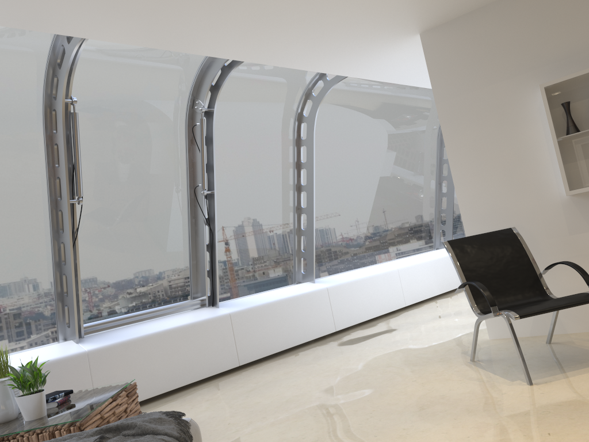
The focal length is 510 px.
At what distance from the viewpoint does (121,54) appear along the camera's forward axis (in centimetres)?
465

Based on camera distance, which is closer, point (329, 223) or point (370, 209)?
point (329, 223)

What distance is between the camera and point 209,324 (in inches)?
210

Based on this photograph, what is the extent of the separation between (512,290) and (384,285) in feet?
11.5

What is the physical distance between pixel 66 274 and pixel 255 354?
2.17m

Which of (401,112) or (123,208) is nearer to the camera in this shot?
(123,208)

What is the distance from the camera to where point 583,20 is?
407 cm

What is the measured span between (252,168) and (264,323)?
1857 millimetres

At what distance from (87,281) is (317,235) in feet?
10.5

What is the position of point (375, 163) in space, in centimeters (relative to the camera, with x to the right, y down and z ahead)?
(125, -89, 787)

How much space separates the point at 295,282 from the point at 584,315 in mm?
3618

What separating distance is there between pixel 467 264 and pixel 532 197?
3.07 feet

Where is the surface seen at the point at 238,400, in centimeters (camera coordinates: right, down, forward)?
(-47, 149, 424)

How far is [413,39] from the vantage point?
16.2ft

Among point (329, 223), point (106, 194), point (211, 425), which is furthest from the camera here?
point (329, 223)

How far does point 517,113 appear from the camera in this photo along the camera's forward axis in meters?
4.37

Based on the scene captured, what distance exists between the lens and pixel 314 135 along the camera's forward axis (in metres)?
6.48

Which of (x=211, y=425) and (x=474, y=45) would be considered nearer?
(x=211, y=425)

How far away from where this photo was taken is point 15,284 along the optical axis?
4.53 m

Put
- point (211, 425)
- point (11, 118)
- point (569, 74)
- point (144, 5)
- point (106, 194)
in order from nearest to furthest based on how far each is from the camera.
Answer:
point (144, 5) → point (211, 425) → point (569, 74) → point (11, 118) → point (106, 194)

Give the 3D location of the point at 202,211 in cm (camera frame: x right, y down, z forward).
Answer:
(-100, -10, 556)

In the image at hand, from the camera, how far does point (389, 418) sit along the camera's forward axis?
3.06 meters

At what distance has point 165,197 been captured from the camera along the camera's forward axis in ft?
17.9
